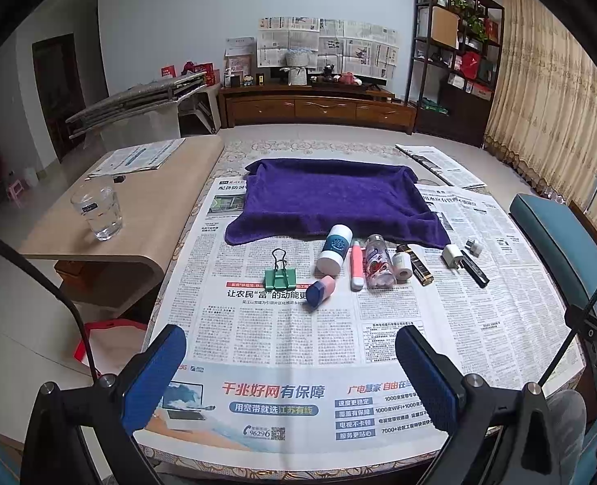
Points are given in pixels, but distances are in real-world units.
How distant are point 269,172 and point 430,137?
2.40m

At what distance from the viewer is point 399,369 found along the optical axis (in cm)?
25.1

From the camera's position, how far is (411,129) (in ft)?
6.95

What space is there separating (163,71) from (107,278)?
244.2 centimetres

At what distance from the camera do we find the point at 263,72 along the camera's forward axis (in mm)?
1913

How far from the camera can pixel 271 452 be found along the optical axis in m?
0.18

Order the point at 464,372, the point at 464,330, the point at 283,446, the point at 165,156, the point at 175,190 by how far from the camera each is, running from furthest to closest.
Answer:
the point at 165,156, the point at 175,190, the point at 464,330, the point at 464,372, the point at 283,446

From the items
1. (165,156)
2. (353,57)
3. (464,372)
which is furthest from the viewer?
(353,57)

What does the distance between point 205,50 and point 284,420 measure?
9.261ft

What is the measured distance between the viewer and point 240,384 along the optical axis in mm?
238

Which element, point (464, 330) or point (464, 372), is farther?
point (464, 330)

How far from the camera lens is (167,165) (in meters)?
0.52

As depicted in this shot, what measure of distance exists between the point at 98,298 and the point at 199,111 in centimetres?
199.3

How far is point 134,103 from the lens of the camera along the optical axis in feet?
3.45

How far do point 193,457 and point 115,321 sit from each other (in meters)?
0.43

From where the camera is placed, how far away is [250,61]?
6.491 ft

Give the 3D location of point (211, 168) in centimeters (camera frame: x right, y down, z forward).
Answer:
(-21.5, -18.7, 58.0)

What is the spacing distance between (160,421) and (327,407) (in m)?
0.19

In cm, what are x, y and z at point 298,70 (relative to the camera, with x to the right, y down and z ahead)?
(1.1, -149.0, 179.7)

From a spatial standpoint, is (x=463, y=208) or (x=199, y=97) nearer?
(x=463, y=208)

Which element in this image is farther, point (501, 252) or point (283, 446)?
point (501, 252)

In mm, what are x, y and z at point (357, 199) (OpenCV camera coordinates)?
(117, -85, 486)

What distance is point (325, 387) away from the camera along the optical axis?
0.24m
